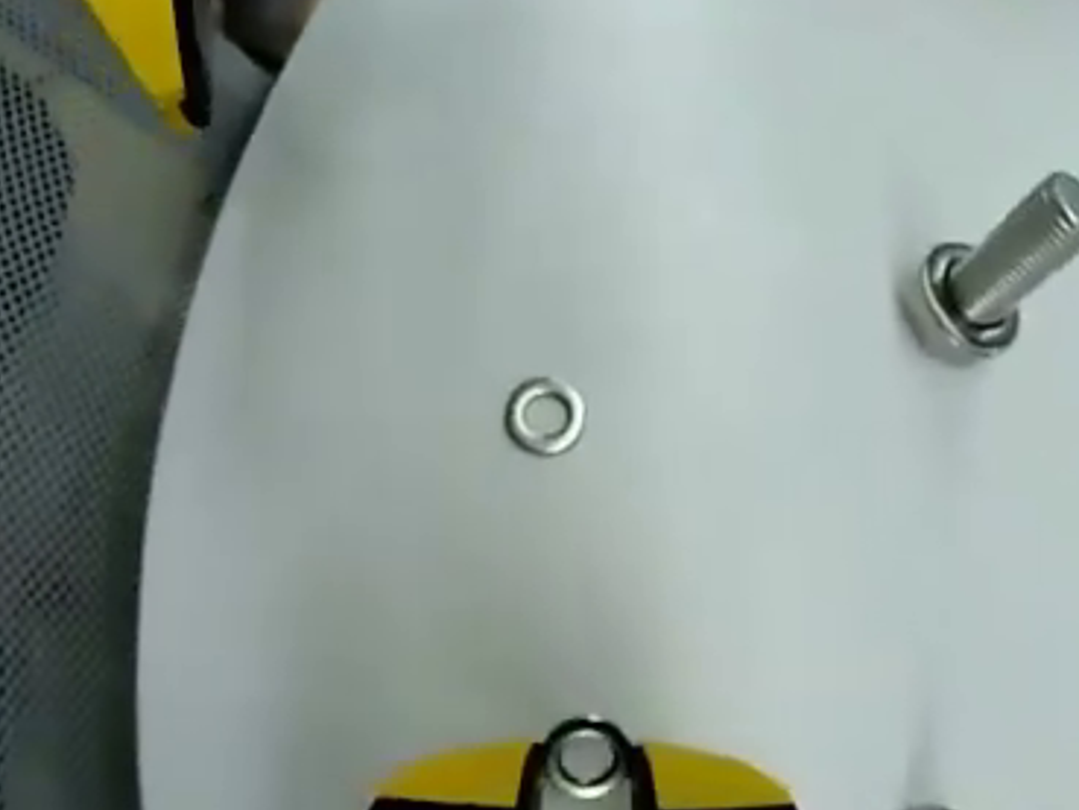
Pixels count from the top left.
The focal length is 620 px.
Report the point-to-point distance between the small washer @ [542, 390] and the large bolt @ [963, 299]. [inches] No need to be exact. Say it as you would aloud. five inches
